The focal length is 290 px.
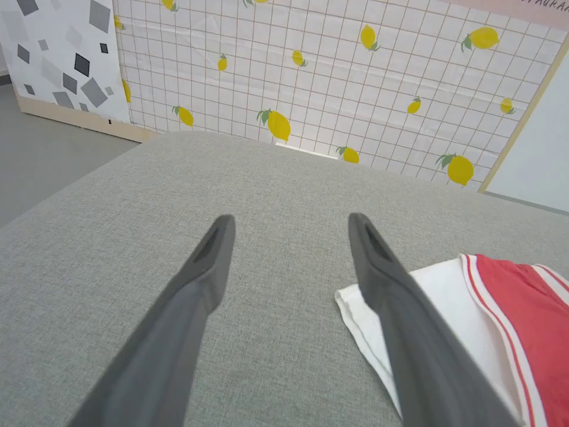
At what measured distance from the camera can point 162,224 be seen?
274mm

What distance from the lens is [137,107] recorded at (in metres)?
1.021

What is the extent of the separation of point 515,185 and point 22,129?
1927 millimetres

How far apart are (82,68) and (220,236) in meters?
1.243

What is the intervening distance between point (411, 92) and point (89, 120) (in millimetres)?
1178

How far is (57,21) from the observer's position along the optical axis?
0.894 metres

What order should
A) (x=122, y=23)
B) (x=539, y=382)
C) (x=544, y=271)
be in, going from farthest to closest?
1. (x=122, y=23)
2. (x=544, y=271)
3. (x=539, y=382)

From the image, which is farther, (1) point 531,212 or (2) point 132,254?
(1) point 531,212

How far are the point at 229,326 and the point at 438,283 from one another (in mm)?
176

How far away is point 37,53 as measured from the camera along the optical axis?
981 mm

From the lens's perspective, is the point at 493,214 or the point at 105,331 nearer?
the point at 105,331

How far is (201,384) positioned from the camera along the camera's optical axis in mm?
174

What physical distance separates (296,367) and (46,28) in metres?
1.327

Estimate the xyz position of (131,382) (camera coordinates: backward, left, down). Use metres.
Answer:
(-0.055, 0.029, 0.032)

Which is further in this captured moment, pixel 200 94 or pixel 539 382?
pixel 200 94

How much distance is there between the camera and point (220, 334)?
0.197 meters

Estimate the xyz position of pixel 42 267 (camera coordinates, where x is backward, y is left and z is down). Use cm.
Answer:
(-22.4, 19.4, 4.4)

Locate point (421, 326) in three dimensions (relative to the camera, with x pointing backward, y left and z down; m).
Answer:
(-0.064, -0.030, 0.025)

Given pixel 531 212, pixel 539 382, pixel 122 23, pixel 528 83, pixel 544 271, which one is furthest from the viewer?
pixel 122 23

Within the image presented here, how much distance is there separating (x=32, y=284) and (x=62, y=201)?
0.117 m

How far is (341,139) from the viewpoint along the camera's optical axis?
92.3cm

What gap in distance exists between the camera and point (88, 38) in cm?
90.6

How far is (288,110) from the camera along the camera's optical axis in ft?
2.977
